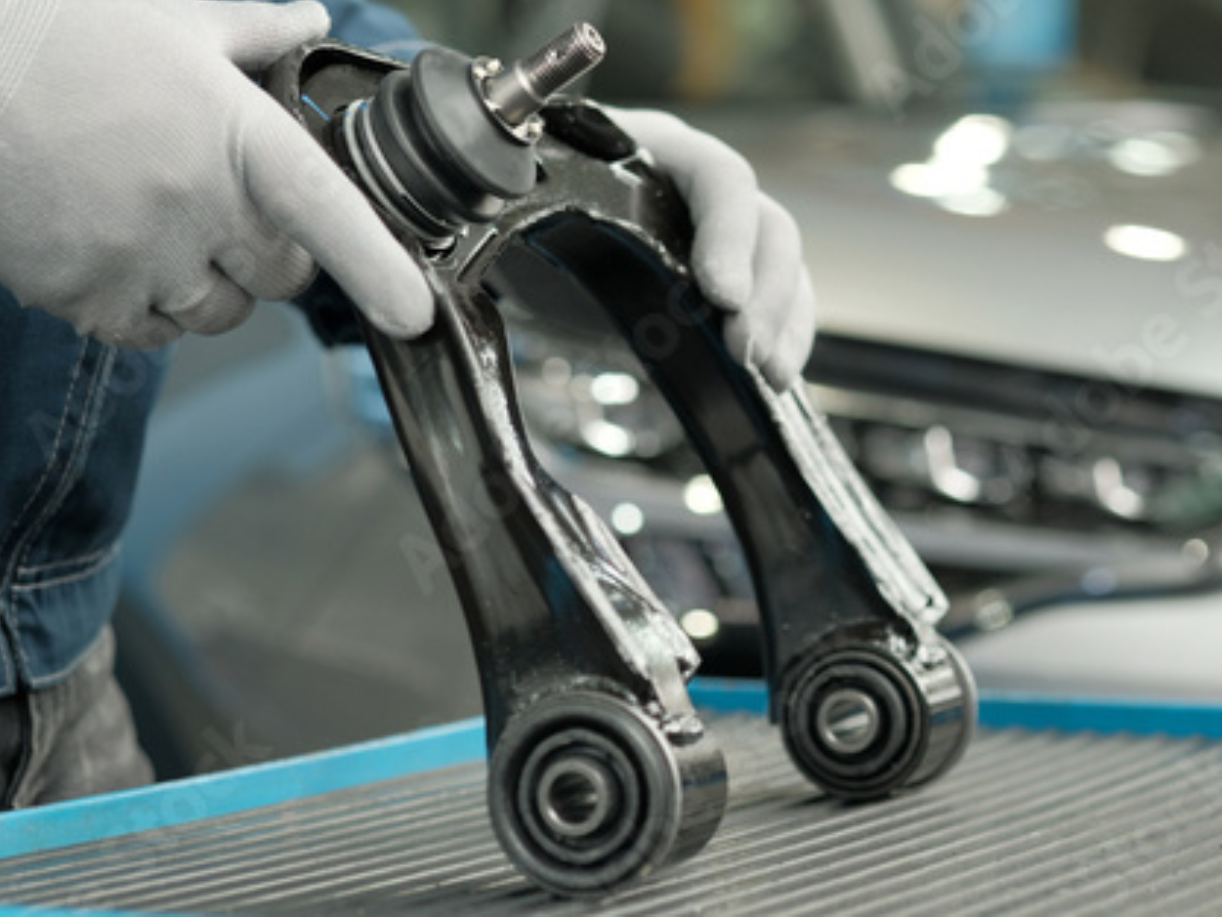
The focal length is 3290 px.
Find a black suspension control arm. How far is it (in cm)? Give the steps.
Position in the image: (552, 549)
Opposite edges: (358, 51), (839, 795)
Size in pixels = sqrt((839 - 358)^2 + (795 - 51)^2) = 886 px
Actual size: about 30.4 cm
Distance = focal length * actual size / size in pixels = 3290 * 30.4 / 886 = 112.9 cm
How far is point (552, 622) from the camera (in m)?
1.102
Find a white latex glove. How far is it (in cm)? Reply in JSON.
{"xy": [133, 159], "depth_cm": 111.6}
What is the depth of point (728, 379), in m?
1.294
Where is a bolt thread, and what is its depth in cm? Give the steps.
Position in the image: (543, 71)
Opposite edges: (496, 106), (599, 33)
Size in pixels = sqrt((599 - 496)^2 + (106 - 33)^2) = 126 px
Actual size: about 4.2 cm
Distance = focal length * actual size / size in pixels = 3290 * 4.2 / 126 = 109.7 cm
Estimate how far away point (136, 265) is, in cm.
114.3
